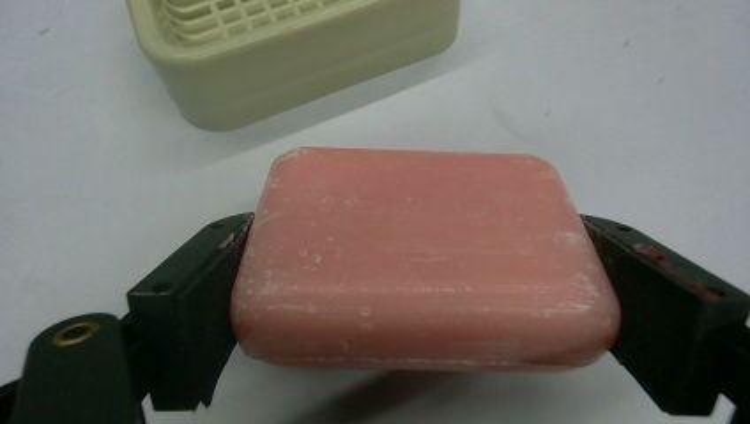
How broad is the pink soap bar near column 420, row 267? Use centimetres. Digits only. 7.0
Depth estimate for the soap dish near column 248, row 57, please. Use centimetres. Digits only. 12.7
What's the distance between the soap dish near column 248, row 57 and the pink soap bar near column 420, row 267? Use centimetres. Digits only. 9.7
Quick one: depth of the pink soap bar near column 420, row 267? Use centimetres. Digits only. 7.2
